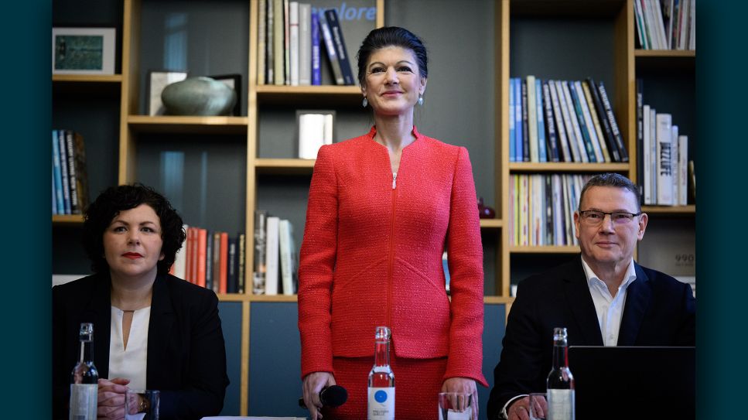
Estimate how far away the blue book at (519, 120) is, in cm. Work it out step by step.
Endpoints: (518, 77), (519, 161)
Real size ≈ 33.5 cm
Size in pixels = √((519 − 518)² + (161 − 77)²) = 84 px
Focal length ≈ 790 px
Distance = focal length × real size ÷ size in pixels = 790 × 33.5 ÷ 84 = 315.1 cm
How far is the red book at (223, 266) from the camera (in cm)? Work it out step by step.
Endpoints: (224, 232), (222, 293)
Real size ≈ 24.1 cm
Size in pixels = √((224 − 222)² + (293 − 232)²) = 61 px
Distance = focal length × real size ÷ size in pixels = 790 × 24.1 ÷ 61 = 312.1 cm
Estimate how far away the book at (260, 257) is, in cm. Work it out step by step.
Endpoints: (261, 210), (257, 294)
Real size ≈ 32.8 cm
Size in pixels = √((261 − 257)² + (294 − 210)²) = 84 px
Distance = focal length × real size ÷ size in pixels = 790 × 32.8 ÷ 84 = 308.5 cm
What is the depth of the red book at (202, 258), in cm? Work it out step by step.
Endpoints: (202, 228), (200, 286)
Real size ≈ 22.5 cm
Size in pixels = √((202 − 200)² + (286 − 228)²) = 58 px
Distance = focal length × real size ÷ size in pixels = 790 × 22.5 ÷ 58 = 306.5 cm
